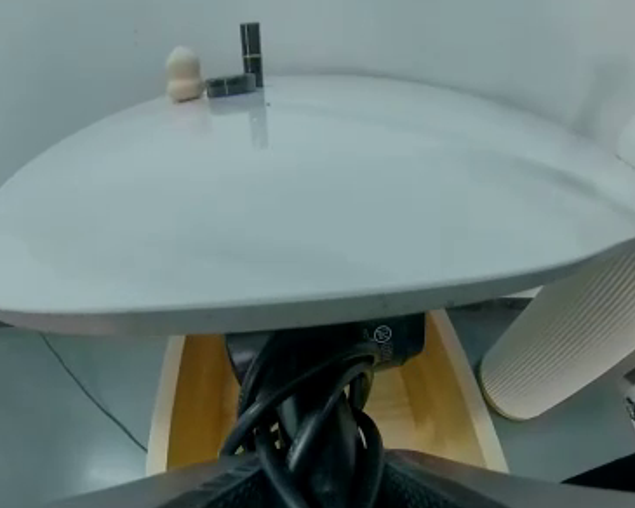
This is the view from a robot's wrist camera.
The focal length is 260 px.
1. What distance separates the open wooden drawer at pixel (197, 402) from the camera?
About 7.3 inches
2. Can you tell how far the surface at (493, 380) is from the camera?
About 26.5 inches
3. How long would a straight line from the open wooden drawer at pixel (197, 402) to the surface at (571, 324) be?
About 30.4 inches
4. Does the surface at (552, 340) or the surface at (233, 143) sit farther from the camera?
The surface at (552, 340)
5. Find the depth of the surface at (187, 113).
About 7.7 inches
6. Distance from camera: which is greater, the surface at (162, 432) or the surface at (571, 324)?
The surface at (571, 324)
